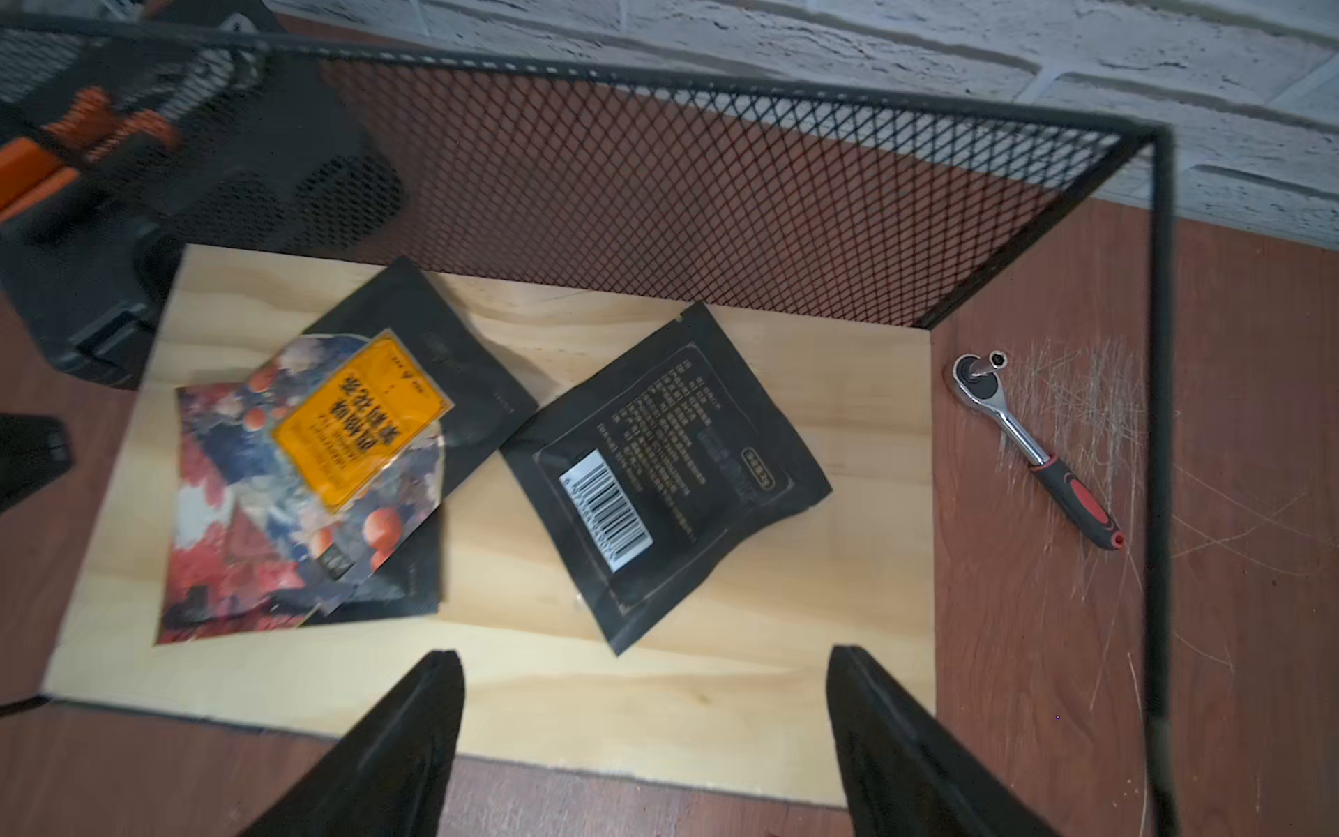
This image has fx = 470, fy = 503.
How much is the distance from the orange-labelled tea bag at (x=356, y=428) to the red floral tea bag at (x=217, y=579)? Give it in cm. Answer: 6.3
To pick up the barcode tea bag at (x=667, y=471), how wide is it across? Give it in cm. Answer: 8.9
